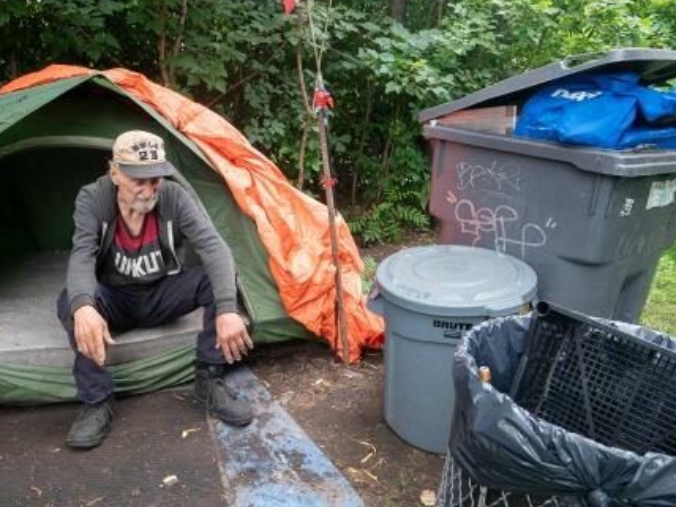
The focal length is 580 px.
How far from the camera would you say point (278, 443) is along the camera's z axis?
2.56m

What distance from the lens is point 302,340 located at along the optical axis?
11.1 ft

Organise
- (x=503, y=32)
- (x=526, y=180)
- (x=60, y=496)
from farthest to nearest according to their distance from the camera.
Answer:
(x=503, y=32) → (x=526, y=180) → (x=60, y=496)

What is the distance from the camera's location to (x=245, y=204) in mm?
2878

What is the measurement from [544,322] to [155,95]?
7.23 ft

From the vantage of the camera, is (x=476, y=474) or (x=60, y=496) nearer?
(x=476, y=474)

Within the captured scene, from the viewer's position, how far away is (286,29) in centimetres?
452

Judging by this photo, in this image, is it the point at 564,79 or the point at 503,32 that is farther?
the point at 503,32

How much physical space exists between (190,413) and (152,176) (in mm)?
1154

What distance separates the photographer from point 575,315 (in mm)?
1575

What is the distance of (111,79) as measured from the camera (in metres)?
2.74

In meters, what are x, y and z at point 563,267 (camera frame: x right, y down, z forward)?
(0.91, 0.05, 2.50)

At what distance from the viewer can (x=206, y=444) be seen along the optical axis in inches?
98.9

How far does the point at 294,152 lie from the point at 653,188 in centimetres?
290

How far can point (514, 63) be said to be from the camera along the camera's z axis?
5.11 meters

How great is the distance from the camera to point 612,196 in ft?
7.63

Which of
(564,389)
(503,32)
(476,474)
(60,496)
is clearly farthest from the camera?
(503,32)

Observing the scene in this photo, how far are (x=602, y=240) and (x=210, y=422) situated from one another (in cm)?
184

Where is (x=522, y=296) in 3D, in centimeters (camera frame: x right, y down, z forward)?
(67, 16, 225)

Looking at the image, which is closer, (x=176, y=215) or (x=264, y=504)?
(x=264, y=504)

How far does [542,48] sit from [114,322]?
13.7ft

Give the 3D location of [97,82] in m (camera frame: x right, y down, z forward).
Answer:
(-1.19, -0.84, 2.69)

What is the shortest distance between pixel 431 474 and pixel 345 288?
1.07 metres
